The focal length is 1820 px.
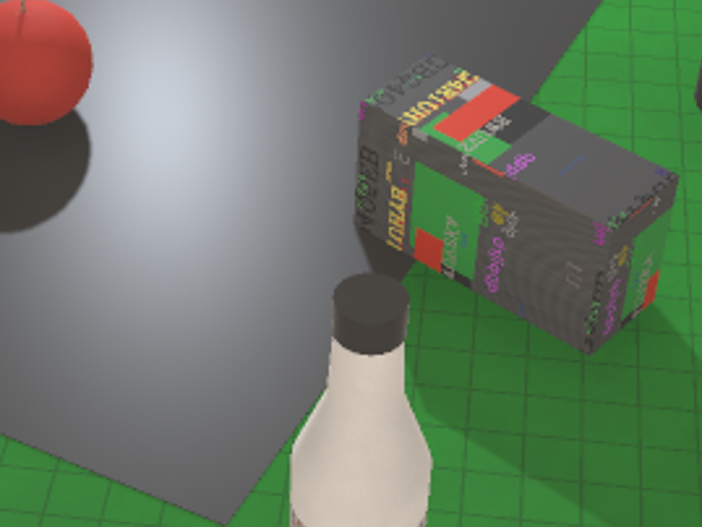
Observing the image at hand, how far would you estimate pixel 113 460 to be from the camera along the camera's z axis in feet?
3.143

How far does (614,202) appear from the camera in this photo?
98.9 centimetres

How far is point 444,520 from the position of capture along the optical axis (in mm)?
937

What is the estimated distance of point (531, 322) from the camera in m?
1.050

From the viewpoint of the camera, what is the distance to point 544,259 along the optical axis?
1017mm

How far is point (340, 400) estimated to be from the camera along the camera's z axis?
0.739 m

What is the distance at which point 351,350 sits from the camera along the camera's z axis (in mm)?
719

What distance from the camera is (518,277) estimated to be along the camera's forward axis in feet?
3.407

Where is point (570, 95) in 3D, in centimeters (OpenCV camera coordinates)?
(14.4, -11.0, 122.3)

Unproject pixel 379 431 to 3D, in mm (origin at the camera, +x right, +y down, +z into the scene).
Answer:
(12, 69, 744)

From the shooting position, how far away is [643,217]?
3.271 ft

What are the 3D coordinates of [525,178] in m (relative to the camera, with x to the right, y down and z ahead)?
(0.094, -0.046, 1.002)
